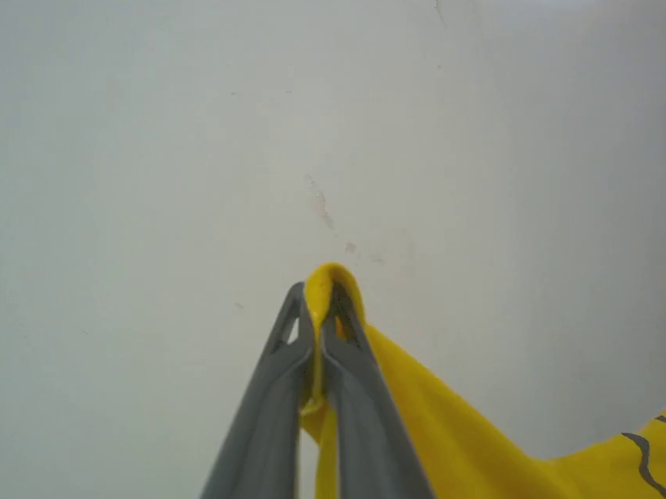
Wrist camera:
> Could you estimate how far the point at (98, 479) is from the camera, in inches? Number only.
18.1
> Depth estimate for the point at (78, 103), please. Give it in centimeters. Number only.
46.7
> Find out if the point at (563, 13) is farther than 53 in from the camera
nope
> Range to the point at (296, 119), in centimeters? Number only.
53.8
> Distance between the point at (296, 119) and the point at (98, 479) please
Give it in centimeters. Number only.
53.9
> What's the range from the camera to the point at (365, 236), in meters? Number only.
0.562
